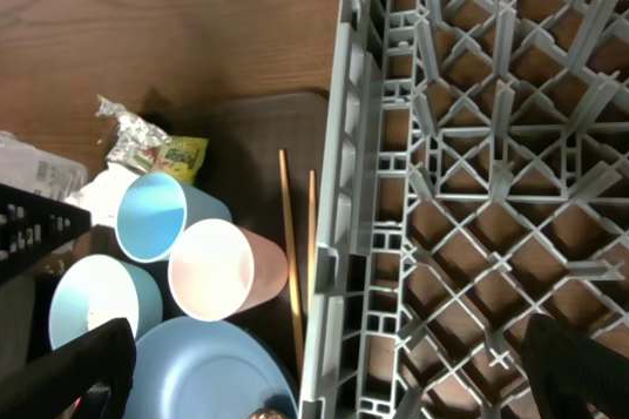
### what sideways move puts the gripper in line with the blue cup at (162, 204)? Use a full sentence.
The lateral move that lines the hand up with the blue cup at (162, 204) is 0.157 m to the left.

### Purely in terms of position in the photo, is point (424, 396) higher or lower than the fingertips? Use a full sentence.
Point (424, 396) is lower in the photo.

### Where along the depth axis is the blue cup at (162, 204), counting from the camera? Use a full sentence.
Measured from the camera, the blue cup at (162, 204) is 0.353 m away.

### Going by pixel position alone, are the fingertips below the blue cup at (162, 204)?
Yes.

